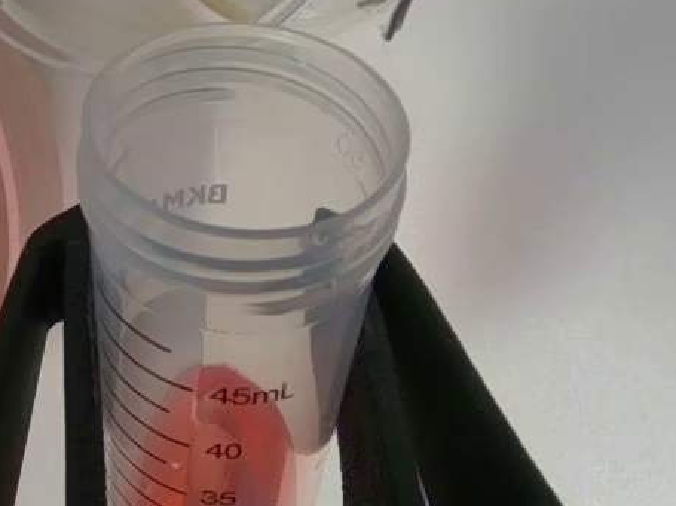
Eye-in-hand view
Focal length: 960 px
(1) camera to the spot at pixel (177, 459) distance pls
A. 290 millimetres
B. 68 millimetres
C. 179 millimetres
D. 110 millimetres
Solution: D.
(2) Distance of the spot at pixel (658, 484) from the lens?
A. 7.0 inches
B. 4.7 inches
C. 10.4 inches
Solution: C.
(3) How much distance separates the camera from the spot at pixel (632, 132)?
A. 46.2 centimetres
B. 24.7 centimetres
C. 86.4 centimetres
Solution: B.
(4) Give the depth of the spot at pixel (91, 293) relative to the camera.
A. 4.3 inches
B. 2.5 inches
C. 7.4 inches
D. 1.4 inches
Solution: A.
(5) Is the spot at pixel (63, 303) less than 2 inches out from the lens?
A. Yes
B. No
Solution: B.
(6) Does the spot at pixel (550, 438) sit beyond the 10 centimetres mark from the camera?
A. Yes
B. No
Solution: A.
